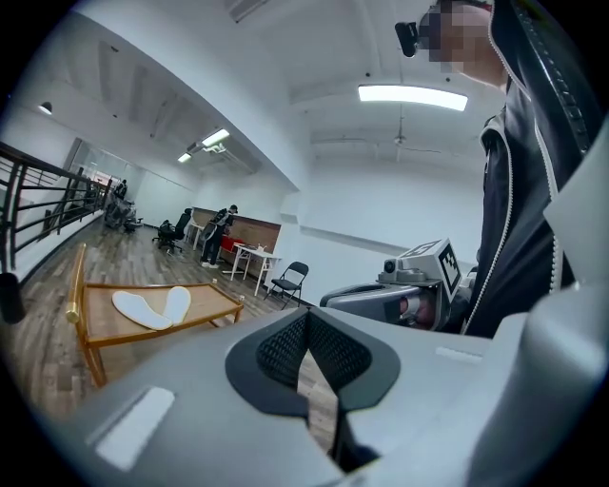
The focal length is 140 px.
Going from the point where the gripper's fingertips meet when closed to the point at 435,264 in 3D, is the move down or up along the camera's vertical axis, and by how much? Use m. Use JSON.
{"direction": "up", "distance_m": 0.021}

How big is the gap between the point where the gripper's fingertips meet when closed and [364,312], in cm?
5.7

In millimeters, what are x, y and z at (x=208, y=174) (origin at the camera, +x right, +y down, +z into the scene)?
(-4068, -2677, 5033)

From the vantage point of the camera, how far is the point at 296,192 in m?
2.84

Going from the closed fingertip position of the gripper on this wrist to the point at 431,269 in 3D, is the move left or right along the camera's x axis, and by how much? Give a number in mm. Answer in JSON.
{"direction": "right", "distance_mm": 149}

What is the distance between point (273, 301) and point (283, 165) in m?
2.34

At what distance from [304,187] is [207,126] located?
128.23 inches

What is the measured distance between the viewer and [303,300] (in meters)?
2.58

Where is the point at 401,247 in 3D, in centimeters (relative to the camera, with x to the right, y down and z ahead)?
(155.4, 15.4, 210.2)

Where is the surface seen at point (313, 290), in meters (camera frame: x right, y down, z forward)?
(0.134, 0.961, 2.544)

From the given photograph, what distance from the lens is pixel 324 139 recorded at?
248.8 centimetres

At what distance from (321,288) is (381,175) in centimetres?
235.6

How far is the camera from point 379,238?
2214 mm

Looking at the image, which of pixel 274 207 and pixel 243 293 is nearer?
pixel 243 293

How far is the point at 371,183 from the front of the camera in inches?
94.50

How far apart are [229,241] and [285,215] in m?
1.38

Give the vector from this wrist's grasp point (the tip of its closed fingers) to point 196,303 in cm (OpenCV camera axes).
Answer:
(-49.1, 23.6, 39.9)

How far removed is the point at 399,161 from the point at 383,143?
1.628ft

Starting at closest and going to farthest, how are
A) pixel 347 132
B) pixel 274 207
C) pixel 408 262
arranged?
pixel 408 262, pixel 347 132, pixel 274 207

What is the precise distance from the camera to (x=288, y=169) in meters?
2.32

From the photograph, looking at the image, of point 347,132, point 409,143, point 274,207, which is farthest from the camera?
point 274,207

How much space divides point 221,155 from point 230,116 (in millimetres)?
2727

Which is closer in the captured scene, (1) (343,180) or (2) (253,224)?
(1) (343,180)

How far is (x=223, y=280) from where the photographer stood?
99.39 inches

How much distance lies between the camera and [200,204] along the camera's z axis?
4.83 m

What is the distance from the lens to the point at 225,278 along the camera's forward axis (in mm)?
2670
